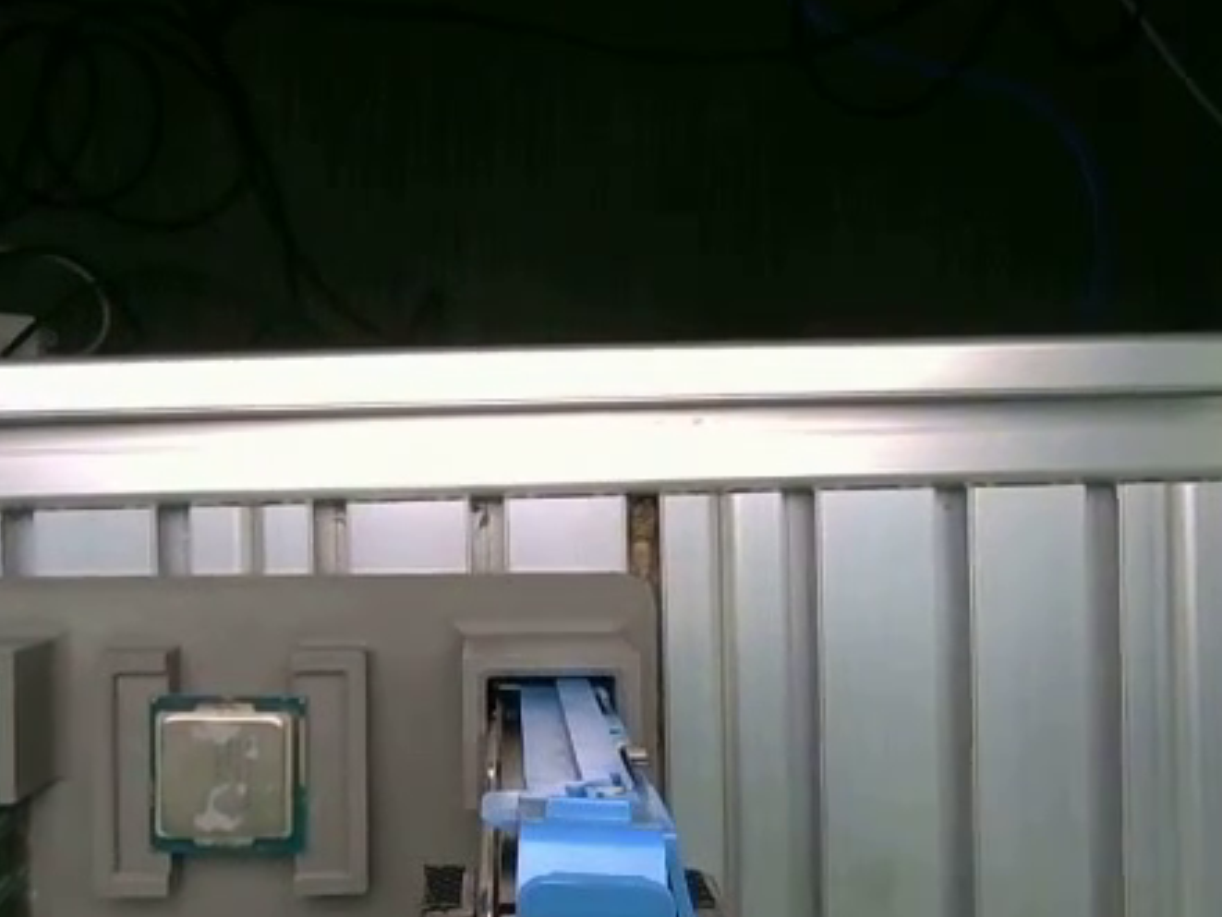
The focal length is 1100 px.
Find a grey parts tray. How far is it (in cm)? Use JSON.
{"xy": [383, 619], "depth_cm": 27.1}
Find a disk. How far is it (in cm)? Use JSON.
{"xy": [588, 882], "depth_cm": 12.6}
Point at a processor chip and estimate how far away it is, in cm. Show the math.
Position in the image: (223, 774)
Endpoints: (151, 775), (306, 775)
Size in pixels = 306 - 151 = 155 px
Real size ≈ 3.7 cm
Depth = focal length * real size / size in pixels = 1100 * 3.7 / 155 = 26.3 cm
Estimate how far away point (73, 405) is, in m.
0.276
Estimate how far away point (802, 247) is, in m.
1.106
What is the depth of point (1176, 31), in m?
1.110
